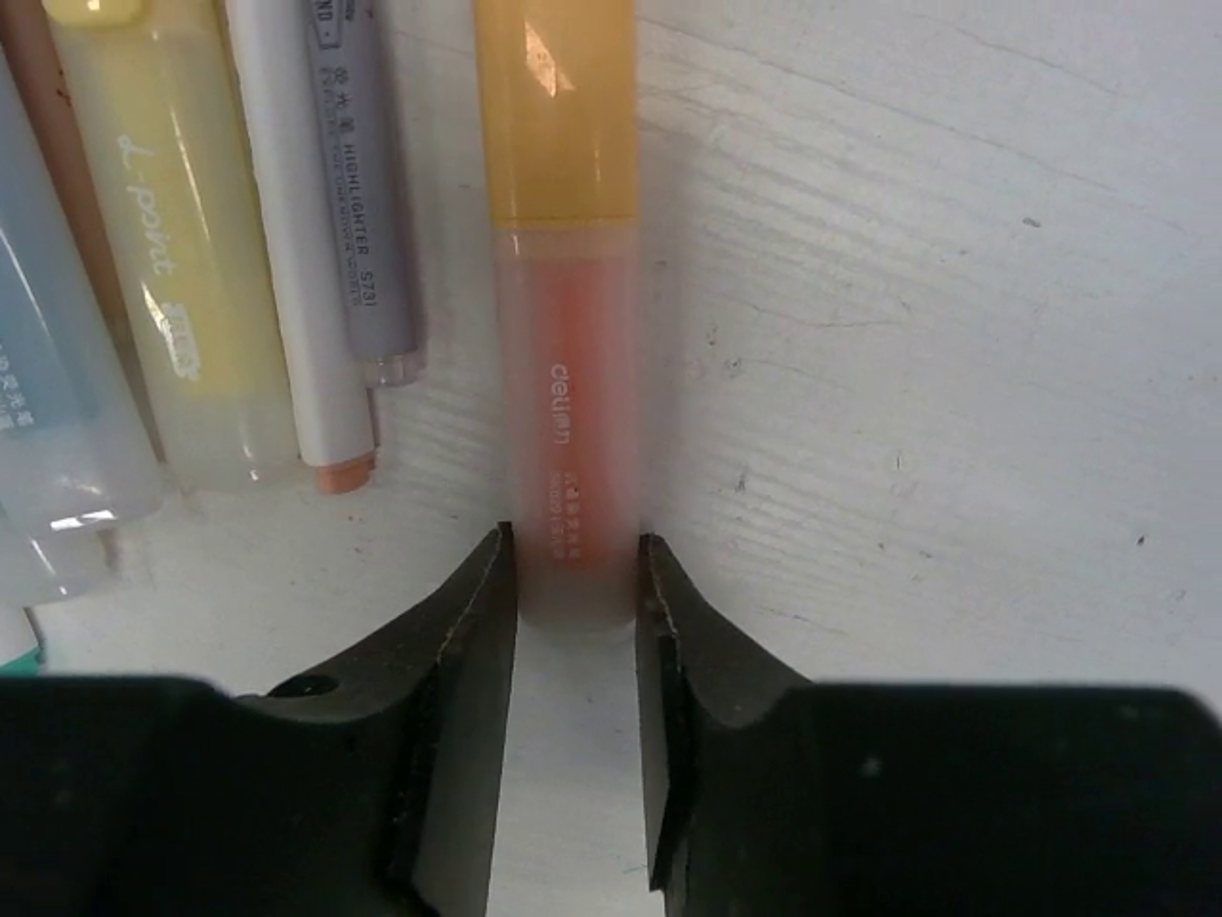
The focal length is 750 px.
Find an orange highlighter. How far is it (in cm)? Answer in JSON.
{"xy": [558, 58], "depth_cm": 10.5}
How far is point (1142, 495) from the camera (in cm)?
14.6
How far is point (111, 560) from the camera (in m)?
0.150
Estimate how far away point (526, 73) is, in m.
0.106
